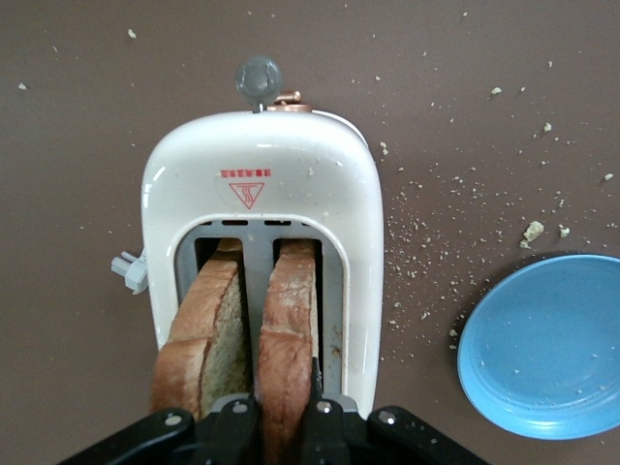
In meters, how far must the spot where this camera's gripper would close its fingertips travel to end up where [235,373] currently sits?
0.033

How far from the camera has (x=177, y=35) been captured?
0.311 m

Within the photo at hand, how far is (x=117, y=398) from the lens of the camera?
429 millimetres

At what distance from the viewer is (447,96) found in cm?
31.1

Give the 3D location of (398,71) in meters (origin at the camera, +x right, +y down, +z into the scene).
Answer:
(0.070, -0.136, 0.308)

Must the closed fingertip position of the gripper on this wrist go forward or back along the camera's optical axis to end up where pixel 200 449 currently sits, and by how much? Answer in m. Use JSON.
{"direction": "back", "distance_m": 0.072}

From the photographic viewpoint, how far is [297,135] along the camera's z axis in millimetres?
175

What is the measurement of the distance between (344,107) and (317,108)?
0.076ft

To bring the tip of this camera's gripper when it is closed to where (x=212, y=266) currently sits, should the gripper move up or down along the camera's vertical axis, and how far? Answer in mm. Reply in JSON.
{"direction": "up", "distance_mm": 46}

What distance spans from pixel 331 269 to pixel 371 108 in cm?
18.1

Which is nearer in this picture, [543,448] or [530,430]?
[530,430]

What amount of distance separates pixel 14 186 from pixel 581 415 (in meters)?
0.606

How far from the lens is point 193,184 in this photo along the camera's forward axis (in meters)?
0.181

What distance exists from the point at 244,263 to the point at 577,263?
299mm

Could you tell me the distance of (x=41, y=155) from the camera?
350 millimetres

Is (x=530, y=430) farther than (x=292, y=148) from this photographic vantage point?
Yes

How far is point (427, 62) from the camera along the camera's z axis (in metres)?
0.305

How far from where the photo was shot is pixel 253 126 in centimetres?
17.6

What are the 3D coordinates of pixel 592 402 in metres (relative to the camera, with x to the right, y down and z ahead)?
(0.281, 0.168, 0.376)

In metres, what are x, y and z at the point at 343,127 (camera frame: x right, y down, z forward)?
(0.015, -0.055, 0.191)

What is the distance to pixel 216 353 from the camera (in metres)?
0.160

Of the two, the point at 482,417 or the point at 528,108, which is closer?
the point at 528,108

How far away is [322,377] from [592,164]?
0.292 metres

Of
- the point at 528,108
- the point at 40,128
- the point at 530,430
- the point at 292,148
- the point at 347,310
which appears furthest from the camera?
the point at 530,430

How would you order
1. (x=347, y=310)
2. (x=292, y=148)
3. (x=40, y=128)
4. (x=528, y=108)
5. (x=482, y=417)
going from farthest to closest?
(x=482, y=417), (x=40, y=128), (x=528, y=108), (x=347, y=310), (x=292, y=148)

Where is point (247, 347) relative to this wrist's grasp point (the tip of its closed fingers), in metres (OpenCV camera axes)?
(-0.026, -0.002, 0.040)

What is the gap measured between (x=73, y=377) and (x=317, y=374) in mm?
408
